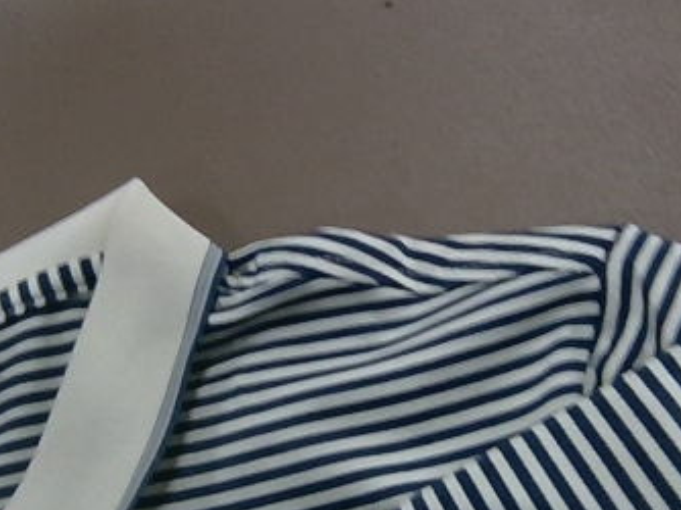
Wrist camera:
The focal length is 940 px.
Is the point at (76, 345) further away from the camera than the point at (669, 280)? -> yes
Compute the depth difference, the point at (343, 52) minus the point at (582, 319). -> roughly 6.4 cm
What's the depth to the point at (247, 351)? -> roughly 26.9 cm
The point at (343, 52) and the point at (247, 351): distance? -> roughly 10.6 cm
